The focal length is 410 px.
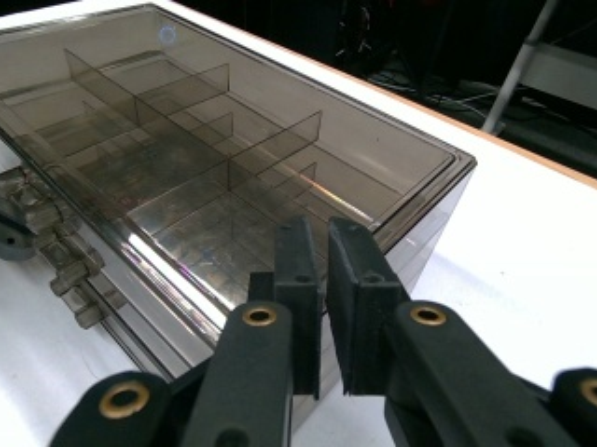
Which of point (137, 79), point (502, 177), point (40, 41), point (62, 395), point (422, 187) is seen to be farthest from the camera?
point (502, 177)

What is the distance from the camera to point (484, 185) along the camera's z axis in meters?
0.332

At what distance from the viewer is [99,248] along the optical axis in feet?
0.383

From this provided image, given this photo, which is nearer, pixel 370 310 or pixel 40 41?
pixel 370 310

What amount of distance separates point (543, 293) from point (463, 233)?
0.061 metres

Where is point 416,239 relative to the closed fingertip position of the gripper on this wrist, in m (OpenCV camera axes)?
(0.041, 0.000, 0.044)

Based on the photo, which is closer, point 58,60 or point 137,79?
point 58,60

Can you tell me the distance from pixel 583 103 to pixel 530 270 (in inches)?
60.89

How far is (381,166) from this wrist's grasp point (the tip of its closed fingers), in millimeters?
104

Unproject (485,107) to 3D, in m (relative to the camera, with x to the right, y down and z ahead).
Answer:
(0.857, -0.534, 1.881)

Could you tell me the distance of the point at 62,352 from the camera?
0.642ft

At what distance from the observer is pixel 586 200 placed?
332mm

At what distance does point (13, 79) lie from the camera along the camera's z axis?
21.7cm

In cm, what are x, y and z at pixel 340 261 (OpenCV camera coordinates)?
(0.9, 0.8, 8.7)

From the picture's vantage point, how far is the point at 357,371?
0.080 meters

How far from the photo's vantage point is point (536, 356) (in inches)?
8.91

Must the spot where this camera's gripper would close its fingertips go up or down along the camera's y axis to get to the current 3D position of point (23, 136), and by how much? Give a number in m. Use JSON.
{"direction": "up", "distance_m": 0.038}

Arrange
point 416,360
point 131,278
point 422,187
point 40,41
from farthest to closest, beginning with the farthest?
point 40,41
point 422,187
point 131,278
point 416,360

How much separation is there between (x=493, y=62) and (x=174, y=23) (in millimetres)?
1990

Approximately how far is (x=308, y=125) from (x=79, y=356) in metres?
0.164

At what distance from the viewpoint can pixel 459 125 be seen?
16.15 inches

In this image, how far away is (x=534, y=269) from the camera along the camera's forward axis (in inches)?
10.74

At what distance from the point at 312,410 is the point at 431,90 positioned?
1993 mm

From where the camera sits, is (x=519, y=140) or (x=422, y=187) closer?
(x=422, y=187)

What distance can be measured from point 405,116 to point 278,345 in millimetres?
380

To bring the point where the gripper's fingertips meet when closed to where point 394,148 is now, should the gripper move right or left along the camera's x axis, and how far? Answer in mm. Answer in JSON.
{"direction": "right", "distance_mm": 41}

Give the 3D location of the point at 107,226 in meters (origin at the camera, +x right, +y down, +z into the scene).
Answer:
(-0.048, 0.001, 0.100)
